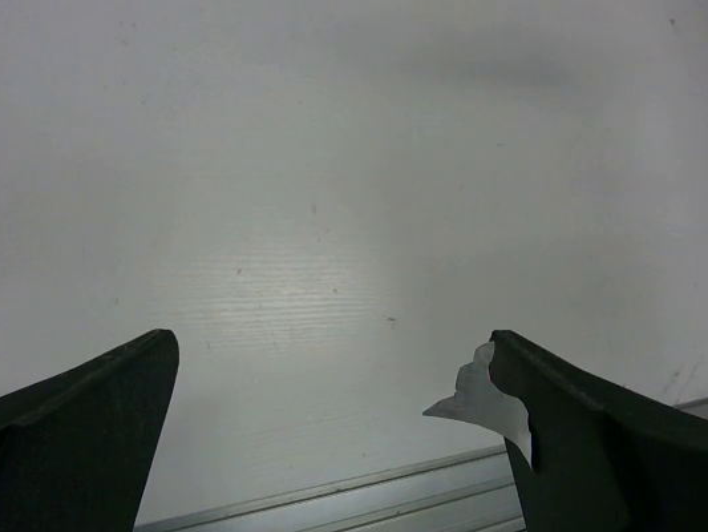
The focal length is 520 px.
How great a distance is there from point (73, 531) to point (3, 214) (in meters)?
0.291

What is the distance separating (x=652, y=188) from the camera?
22.85 inches

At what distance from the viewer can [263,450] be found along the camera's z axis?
14.19 inches

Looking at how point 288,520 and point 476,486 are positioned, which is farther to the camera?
point 476,486

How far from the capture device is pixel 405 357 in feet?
1.371

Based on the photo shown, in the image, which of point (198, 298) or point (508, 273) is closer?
point (198, 298)

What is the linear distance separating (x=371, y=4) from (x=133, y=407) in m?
0.439

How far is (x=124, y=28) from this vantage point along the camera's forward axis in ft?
1.220

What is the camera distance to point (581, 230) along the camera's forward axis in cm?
52.4

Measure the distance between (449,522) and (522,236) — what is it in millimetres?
261

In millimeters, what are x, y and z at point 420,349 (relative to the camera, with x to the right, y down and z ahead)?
(54, 68, 425)

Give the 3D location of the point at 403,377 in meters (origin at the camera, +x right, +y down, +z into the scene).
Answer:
(0.039, 0.089, 0.414)

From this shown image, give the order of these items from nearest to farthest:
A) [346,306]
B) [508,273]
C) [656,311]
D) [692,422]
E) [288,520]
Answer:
[692,422]
[288,520]
[346,306]
[508,273]
[656,311]

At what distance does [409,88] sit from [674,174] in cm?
35.2

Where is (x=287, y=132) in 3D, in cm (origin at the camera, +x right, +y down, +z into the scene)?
(-5.2, -10.4, 41.0)

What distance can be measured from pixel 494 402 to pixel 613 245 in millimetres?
462

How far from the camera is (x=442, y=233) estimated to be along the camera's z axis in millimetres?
453

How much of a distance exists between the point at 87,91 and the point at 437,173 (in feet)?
0.921

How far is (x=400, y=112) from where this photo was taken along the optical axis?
0.457 m

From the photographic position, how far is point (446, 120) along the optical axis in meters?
0.477

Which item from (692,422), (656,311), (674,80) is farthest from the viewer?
(674,80)

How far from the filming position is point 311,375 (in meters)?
0.384
